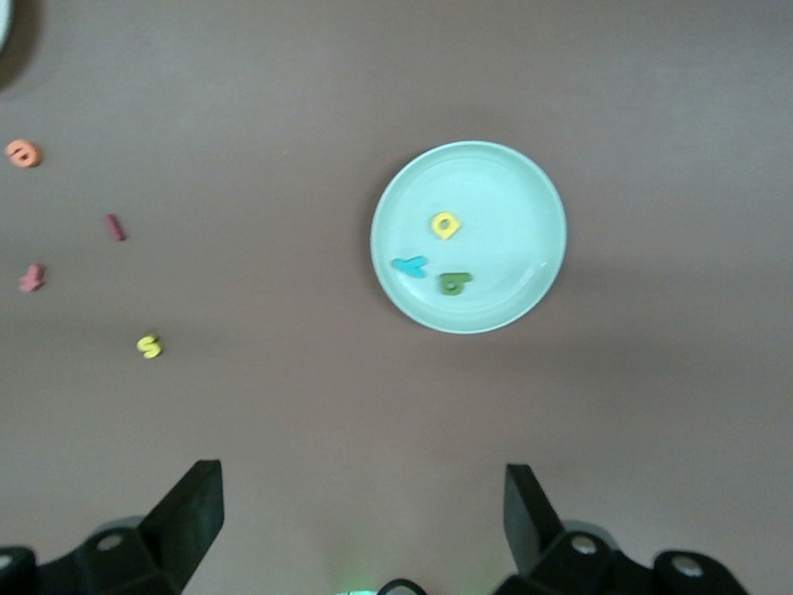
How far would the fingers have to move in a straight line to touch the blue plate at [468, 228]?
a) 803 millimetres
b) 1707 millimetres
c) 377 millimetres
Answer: c) 377 millimetres
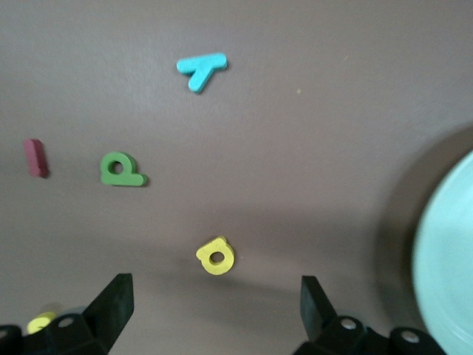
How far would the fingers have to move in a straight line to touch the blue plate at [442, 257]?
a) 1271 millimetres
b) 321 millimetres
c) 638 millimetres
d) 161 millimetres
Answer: d) 161 millimetres
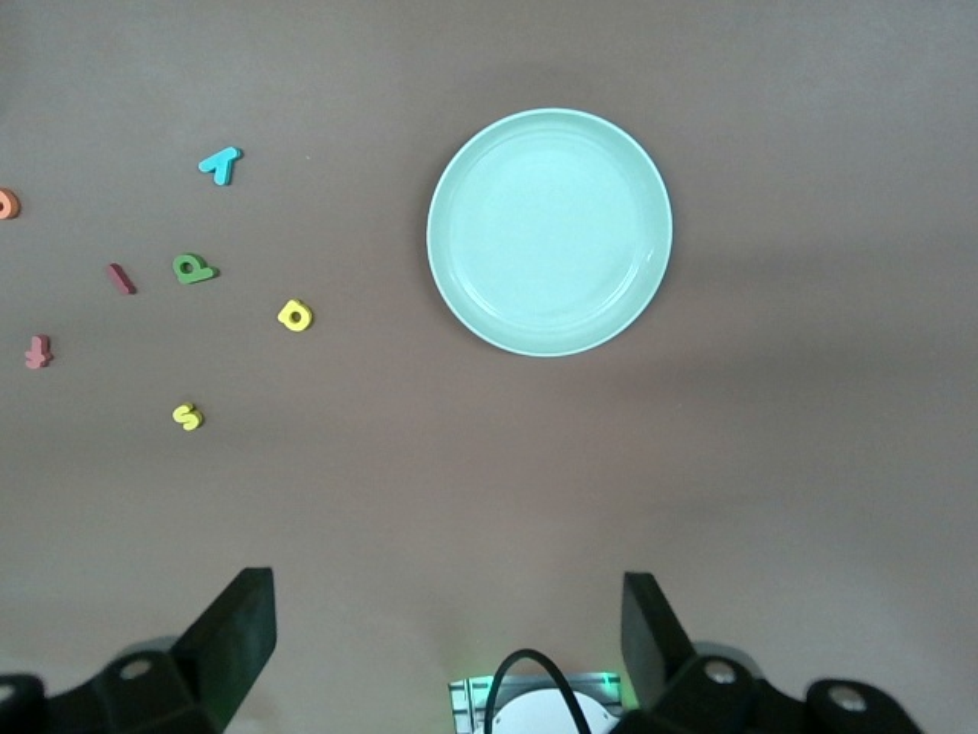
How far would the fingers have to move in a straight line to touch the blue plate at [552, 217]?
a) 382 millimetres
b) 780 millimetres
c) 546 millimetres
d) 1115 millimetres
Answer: a) 382 millimetres
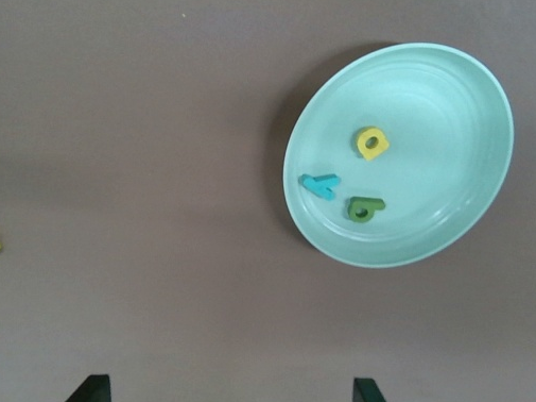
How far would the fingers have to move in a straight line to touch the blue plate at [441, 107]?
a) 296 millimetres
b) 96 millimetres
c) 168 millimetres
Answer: a) 296 millimetres
